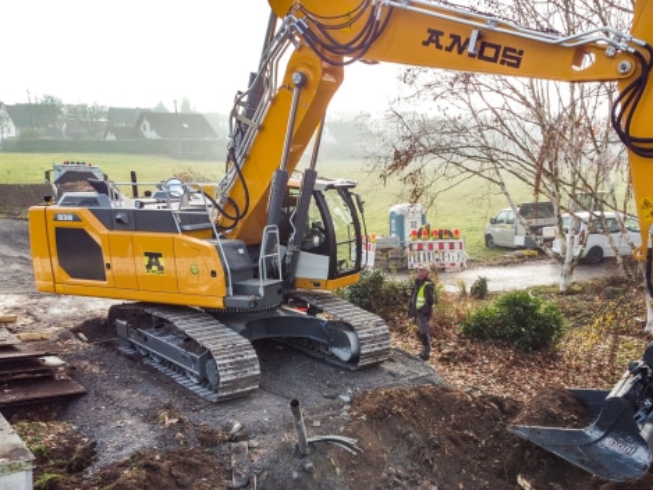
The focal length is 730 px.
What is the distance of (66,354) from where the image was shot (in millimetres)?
10341

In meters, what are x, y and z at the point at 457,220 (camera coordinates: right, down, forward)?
(6.24, -1.16, 34.22)

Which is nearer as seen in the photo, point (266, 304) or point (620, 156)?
point (266, 304)

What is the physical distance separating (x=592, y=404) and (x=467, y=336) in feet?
13.4

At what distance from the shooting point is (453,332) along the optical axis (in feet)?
39.8

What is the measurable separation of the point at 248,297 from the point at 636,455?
4.50 m

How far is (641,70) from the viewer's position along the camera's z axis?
5.86m

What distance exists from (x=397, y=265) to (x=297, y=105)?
13.6 meters

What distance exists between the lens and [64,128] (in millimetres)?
66797

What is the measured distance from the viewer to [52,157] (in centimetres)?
5202

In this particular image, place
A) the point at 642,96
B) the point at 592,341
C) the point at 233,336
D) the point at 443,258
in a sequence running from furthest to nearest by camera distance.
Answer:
the point at 443,258, the point at 592,341, the point at 233,336, the point at 642,96

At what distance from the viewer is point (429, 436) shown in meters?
6.98

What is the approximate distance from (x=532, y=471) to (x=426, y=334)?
410 cm

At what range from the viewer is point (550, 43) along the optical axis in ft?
20.9

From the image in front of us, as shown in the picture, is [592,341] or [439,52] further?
[592,341]

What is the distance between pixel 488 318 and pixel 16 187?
23.9 metres

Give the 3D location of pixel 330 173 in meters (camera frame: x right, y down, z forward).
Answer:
(0.29, -4.45, 45.22)

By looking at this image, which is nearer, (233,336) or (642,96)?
(642,96)

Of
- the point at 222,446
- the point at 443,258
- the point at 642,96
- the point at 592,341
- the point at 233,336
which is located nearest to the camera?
the point at 642,96

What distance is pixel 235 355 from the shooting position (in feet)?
26.5

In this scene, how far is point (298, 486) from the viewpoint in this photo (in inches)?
240

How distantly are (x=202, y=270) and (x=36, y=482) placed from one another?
10.2 feet

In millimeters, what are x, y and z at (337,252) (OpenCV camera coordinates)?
(145, 97, 9155)
